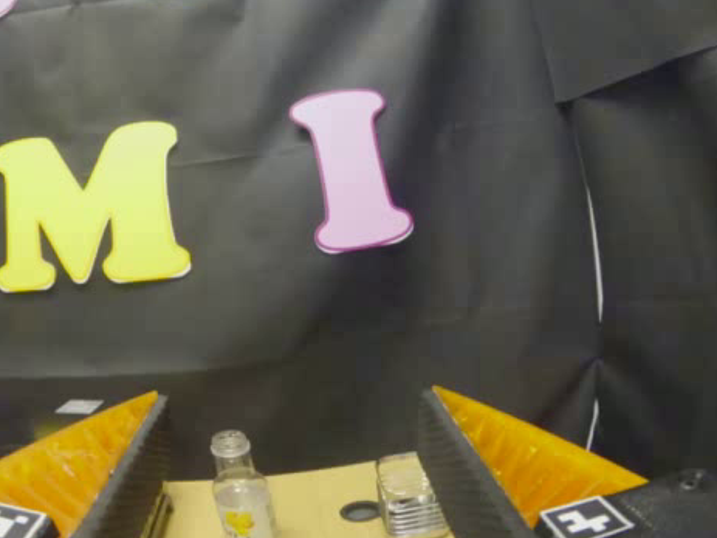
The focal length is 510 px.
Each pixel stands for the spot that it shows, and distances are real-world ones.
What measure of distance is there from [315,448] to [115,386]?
0.36m

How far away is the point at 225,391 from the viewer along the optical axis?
79.2 cm

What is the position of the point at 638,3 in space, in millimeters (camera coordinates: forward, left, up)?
(611, -489, 461)

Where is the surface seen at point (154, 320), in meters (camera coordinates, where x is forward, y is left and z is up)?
(0.765, 0.332, -0.103)

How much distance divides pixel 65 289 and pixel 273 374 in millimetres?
387

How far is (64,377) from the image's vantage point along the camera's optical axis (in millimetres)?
720

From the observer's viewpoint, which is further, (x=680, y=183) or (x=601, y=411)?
(x=601, y=411)

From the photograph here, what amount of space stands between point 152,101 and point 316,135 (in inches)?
11.81

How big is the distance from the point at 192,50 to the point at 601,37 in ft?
2.44

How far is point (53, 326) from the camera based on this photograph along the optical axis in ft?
2.36

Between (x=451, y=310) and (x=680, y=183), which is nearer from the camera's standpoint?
(x=680, y=183)

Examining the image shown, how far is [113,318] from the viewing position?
74.8 cm

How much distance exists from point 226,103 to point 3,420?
76.8cm

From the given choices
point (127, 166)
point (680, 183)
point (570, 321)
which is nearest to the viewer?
point (680, 183)

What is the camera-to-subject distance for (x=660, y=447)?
2.350 feet

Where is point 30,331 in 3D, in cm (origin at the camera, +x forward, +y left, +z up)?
(70.6, 54.7, -14.0)

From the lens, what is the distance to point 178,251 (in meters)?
0.78

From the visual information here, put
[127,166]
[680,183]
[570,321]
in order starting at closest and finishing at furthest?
[680,183] < [127,166] < [570,321]

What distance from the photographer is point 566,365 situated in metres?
0.87

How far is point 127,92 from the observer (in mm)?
749

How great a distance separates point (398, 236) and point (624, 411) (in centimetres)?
57.8

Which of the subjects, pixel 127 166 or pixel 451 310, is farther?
pixel 451 310

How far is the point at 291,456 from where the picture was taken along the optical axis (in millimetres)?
819
